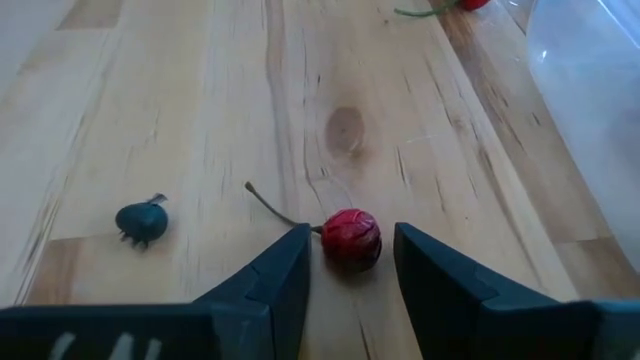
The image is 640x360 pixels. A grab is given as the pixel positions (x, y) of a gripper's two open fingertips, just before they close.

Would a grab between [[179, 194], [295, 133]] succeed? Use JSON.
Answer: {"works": false, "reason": "misses"}

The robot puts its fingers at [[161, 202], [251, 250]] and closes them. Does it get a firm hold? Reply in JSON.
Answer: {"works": false, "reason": "slips"}

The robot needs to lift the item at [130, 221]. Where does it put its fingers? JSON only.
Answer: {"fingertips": [[71, 258], [216, 189]]}

